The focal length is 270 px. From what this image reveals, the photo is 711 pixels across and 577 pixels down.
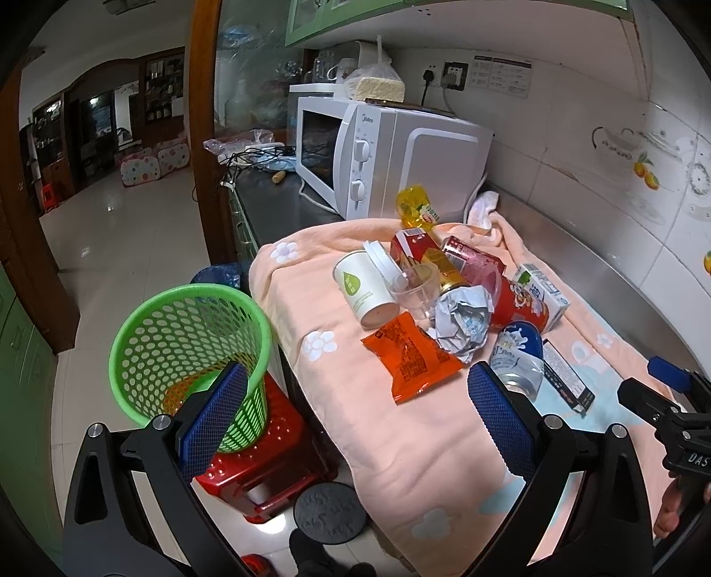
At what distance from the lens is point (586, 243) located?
41.7cm

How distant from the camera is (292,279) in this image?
40.3 centimetres

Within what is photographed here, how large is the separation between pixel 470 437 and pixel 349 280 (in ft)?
0.768

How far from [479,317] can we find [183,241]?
2127 millimetres

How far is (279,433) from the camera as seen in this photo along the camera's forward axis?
0.488 m

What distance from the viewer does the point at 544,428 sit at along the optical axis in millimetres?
61

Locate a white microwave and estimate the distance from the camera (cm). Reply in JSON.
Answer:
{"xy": [391, 160], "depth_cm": 41.6}

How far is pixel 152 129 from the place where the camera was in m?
3.042

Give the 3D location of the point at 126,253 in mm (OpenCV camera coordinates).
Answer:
(-1843, -266, 1585)

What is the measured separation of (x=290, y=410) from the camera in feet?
1.745

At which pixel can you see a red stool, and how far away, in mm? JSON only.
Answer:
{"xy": [267, 462], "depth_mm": 442}

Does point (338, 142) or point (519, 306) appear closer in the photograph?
point (519, 306)

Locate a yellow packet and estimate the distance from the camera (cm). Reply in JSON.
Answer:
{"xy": [416, 209], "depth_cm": 42.5}

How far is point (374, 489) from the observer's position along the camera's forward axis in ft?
0.684

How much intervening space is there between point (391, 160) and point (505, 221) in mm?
304

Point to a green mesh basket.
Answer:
[187, 342]

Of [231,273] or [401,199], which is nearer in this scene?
[401,199]

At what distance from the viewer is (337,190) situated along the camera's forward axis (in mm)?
518

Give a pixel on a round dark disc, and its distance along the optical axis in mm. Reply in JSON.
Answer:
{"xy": [329, 513], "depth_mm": 559}

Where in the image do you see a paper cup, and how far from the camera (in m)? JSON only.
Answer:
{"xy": [365, 293], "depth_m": 0.324}

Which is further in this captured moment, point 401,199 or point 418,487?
point 401,199

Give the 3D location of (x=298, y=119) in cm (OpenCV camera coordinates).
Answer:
(-16.8, -47.1, 65.3)

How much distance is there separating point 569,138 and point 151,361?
36.43 inches
